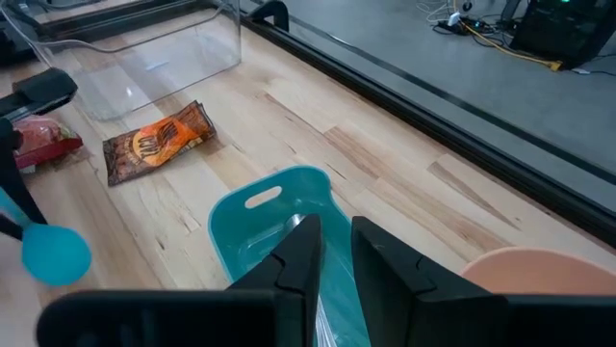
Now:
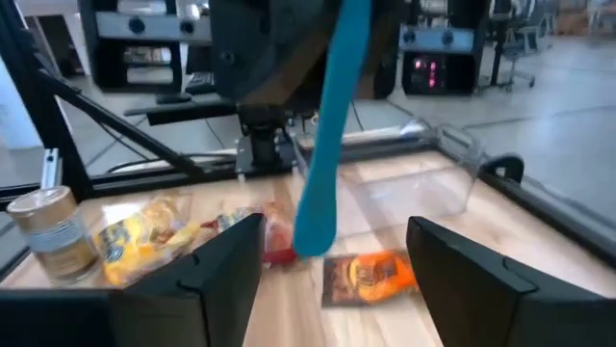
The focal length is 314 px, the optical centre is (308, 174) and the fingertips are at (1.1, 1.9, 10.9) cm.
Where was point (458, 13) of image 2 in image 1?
out of view
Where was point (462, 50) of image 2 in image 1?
out of view
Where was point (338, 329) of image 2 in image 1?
[130, 201]
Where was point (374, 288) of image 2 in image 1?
[160, 153]
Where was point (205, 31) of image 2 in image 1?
out of view
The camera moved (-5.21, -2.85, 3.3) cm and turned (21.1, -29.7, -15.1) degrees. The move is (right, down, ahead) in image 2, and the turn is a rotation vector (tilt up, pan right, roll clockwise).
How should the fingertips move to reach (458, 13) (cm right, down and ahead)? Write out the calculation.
Match in image 1: out of view, so can't triangulate
Depth by eye ≈ 15.8 cm
Right of the camera = (x − centre x) × depth ÷ focal length = (458 − 308) × 15.8 ÷ 314 = 7.5 cm
Down from the camera = (y − centre y) × depth ÷ focal length = (13 − 174) × 15.8 ÷ 314 = -8.1 cm
Offset = (right, down, depth) − fingertips = (7.5, -8.1, 15.8) − (1.1, 1.9, 10.9) = (6.4, -10.0, 4.9) cm
Between the fingers? no
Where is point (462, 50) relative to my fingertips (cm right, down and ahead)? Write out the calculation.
Match in image 1: out of view, so can't triangulate
Depth by eye ≈ 15.7 cm
Right of the camera = (x − centre x) × depth ÷ focal length = (462 − 308) × 15.7 ÷ 314 = 7.7 cm
Down from the camera = (y − centre y) × depth ÷ focal length = (50 − 174) × 15.7 ÷ 314 = -6.2 cm
Offset = (right, down, depth) − fingertips = (7.7, -6.2, 15.7) − (1.1, 1.9, 10.9) = (6.6, -8.1, 4.8) cm
Between the fingers? no
